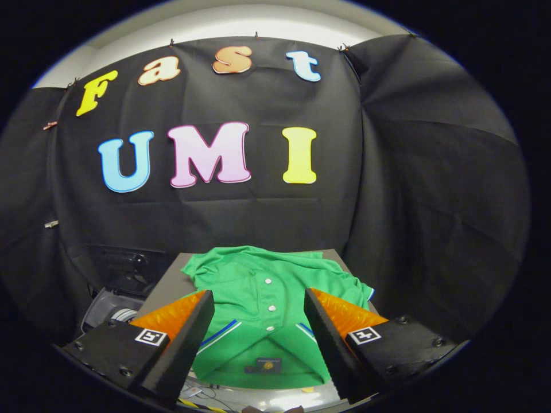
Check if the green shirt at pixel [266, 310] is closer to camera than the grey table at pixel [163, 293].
yes
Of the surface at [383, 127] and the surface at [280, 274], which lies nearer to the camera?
the surface at [280, 274]
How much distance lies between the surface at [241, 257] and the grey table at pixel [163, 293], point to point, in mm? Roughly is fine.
169 millimeters
